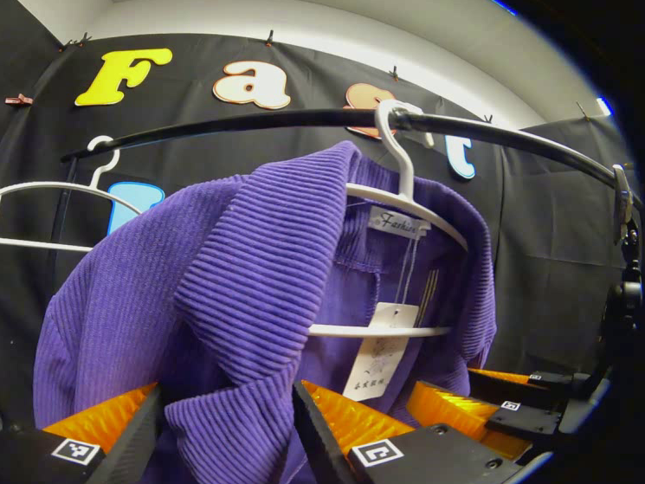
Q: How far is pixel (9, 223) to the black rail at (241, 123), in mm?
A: 870 millimetres
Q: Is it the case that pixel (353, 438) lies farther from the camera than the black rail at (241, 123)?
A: no
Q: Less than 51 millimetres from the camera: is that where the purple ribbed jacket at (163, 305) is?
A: no
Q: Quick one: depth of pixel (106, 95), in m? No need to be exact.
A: 0.54 metres
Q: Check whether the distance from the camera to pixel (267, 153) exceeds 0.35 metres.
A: yes
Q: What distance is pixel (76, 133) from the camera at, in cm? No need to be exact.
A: 51 centimetres
